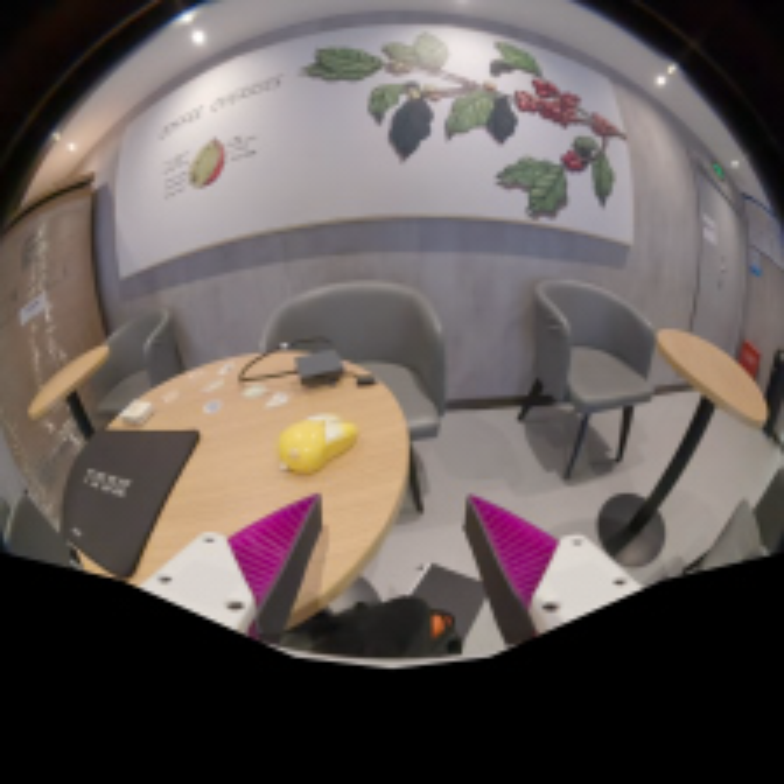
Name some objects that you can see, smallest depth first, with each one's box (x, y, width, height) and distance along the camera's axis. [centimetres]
small wooden table: [108, 354, 302, 272], 30.7 cm
yellow pear-shaped object: [280, 413, 77, 59], 31.5 cm
small white box: [119, 399, 35, 28], 38.4 cm
gray armchair: [262, 280, 182, 161], 121.2 cm
gray armchair: [518, 280, 136, 200], 136.3 cm

